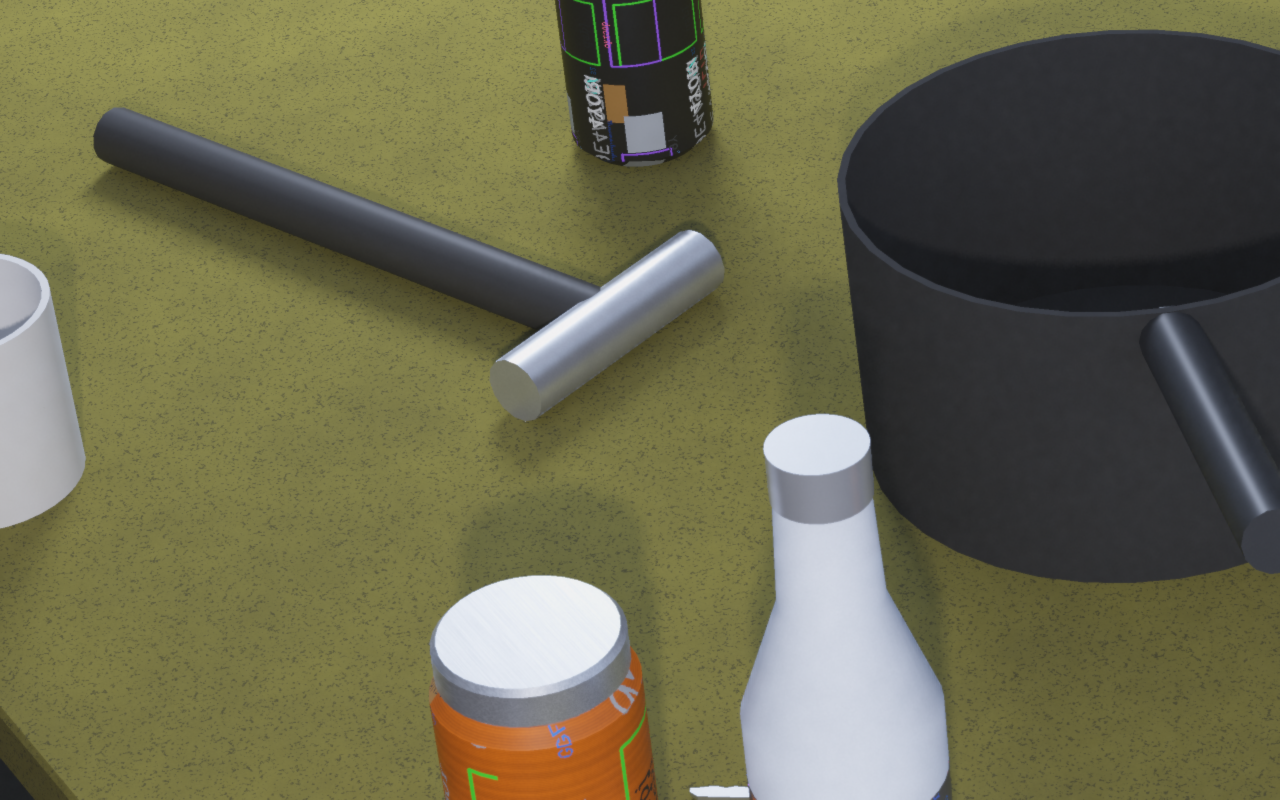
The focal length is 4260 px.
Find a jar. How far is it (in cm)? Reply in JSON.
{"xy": [539, 696], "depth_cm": 126.5}
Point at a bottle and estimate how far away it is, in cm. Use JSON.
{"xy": [836, 640], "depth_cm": 121.6}
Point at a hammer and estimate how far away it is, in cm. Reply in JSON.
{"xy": [437, 258], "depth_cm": 170.7}
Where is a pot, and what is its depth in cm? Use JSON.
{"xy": [1076, 226], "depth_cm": 165.6}
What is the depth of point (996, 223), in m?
1.65
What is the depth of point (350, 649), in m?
1.53
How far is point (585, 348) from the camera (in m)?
1.64
